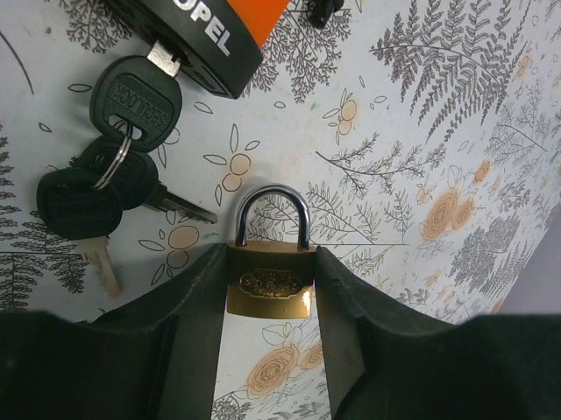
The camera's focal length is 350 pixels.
Rotate the picture 90 degrees clockwise. Does the small metal key located at (82, 213) end up above or below the brass padlock?
A: above B: below

A

The black-headed key located at (137, 91) would fall on which page of a book spread, left or right, if the image is printed as-is?
A: left B: right

A

Advising a photographer using on-camera flash on two matching objects: which risks being underexposed, the brass padlock or the black-headed key located at (137, 91)?
A: the brass padlock B: the black-headed key

A

If the black-headed key located at (137, 91) drifted to the left in the image, would it gain clearance from the brass padlock?
A: no B: yes

B

Switching sharp focus from the black-headed key located at (137, 91) to the brass padlock, should the focus distance move nearer or farther?
A: farther B: nearer

A

